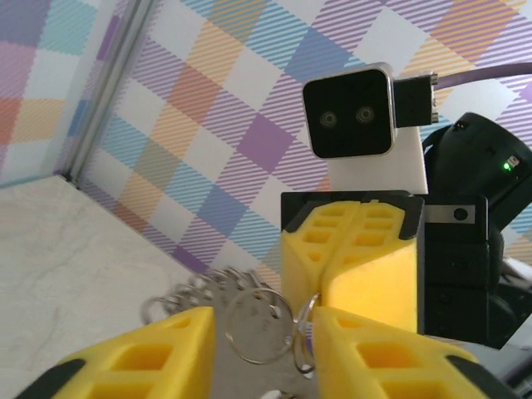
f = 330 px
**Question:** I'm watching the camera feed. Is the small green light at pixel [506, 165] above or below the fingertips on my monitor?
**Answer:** Above

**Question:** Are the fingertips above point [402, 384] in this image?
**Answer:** Yes

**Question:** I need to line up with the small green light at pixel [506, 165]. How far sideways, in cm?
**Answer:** Right: 15.0cm

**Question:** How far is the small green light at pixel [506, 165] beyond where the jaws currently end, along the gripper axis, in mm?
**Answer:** Approx. 119mm

